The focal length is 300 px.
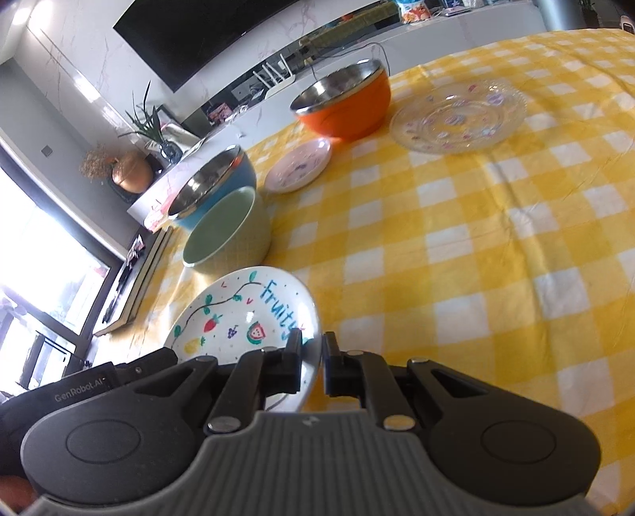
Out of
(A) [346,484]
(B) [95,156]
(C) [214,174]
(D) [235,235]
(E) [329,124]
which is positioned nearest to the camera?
(A) [346,484]

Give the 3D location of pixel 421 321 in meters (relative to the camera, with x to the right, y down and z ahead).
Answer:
(0.062, 0.031, 0.160)

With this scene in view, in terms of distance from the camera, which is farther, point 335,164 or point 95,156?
point 95,156

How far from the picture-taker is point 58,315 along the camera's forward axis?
83.62 inches

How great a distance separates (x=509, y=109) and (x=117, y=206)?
8.680ft

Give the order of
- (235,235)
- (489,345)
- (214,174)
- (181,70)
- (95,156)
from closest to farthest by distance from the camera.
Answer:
(489,345)
(235,235)
(214,174)
(181,70)
(95,156)

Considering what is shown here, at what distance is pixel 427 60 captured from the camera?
42.33 inches

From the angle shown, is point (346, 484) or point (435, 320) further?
point (435, 320)

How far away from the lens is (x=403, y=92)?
0.349 metres

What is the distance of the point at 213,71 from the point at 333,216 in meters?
1.733

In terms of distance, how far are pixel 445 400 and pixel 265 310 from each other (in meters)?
0.141

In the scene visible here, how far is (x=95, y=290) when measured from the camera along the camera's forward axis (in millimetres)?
2169

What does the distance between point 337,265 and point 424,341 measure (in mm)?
94

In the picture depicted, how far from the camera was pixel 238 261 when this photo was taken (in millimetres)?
248

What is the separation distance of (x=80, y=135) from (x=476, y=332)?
2.829 meters

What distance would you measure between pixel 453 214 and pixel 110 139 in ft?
8.266

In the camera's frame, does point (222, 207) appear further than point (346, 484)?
Yes

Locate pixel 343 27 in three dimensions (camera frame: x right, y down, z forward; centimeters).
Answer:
(16.4, -129.2, 120.6)

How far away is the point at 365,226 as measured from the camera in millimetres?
232

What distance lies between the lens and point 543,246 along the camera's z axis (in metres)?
0.136

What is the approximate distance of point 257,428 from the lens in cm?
5.4

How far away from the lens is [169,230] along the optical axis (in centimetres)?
50.8

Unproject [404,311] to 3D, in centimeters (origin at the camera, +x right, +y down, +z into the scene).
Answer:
(5.4, 2.6, 17.0)
